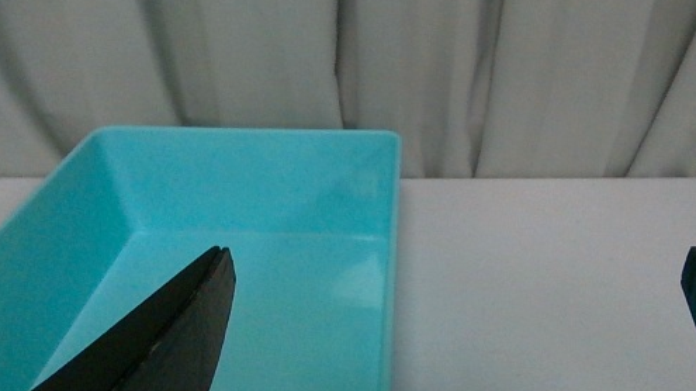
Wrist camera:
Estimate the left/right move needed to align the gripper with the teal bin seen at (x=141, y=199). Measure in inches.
8.8 in left.
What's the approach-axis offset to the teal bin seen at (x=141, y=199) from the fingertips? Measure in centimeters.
30.2 cm.
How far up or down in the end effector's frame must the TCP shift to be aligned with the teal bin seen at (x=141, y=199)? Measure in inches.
8.4 in down.
